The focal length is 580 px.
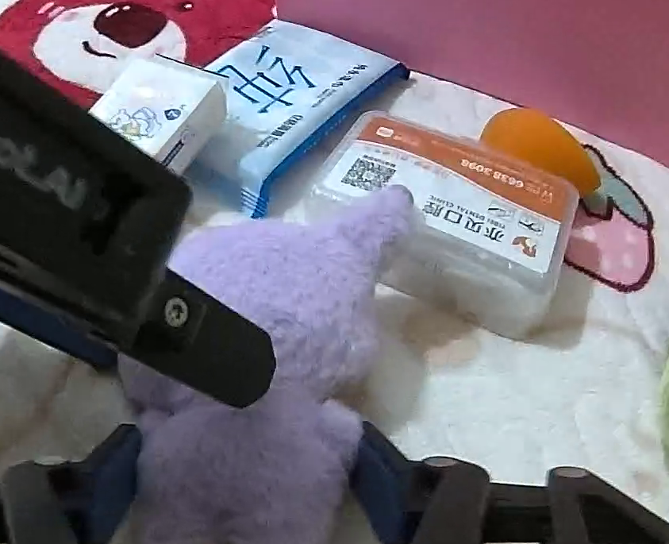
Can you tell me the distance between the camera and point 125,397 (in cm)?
15.8

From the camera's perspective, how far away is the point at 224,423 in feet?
0.42

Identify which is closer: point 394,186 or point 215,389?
point 215,389

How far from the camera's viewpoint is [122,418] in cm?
15.8

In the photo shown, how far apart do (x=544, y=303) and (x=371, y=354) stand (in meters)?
0.07

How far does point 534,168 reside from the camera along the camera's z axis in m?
0.21

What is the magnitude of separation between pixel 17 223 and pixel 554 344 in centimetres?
17.5

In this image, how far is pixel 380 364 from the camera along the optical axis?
18.0 centimetres

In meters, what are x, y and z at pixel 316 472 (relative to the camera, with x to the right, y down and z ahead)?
(-0.003, 0.043, 0.122)

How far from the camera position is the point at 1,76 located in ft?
0.17

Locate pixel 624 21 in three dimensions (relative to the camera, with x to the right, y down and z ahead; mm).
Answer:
(130, -108, 219)

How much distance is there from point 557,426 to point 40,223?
0.16 metres

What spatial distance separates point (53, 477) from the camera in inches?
3.49

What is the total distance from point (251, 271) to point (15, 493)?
0.08m

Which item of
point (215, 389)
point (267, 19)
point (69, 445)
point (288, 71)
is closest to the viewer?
point (215, 389)

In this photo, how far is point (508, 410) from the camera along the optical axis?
0.566 ft

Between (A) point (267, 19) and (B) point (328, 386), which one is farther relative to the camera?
(A) point (267, 19)

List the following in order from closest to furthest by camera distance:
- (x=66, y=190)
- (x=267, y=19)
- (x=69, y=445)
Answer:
(x=66, y=190) → (x=69, y=445) → (x=267, y=19)

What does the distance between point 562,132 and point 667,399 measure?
114 millimetres

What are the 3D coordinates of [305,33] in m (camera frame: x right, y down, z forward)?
(-0.012, -0.122, 0.285)

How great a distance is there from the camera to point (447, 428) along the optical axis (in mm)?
167

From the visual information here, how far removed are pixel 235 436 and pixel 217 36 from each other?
9.79 inches

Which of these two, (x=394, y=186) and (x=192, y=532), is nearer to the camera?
(x=192, y=532)
